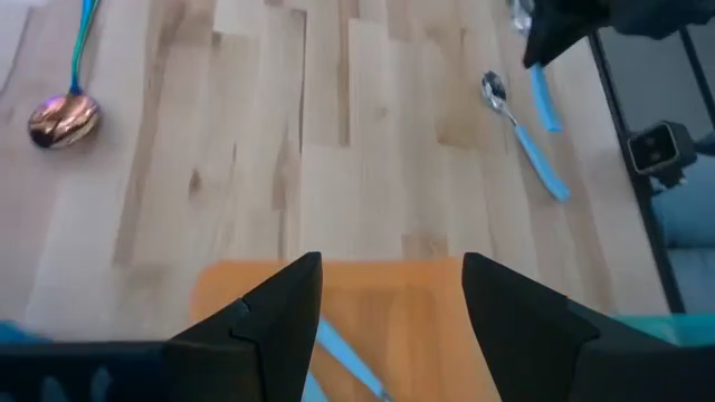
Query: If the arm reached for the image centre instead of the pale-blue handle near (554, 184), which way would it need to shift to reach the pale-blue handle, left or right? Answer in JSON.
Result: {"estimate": "right"}
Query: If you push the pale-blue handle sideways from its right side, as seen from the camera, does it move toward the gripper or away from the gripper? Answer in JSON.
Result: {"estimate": "toward the gripper"}
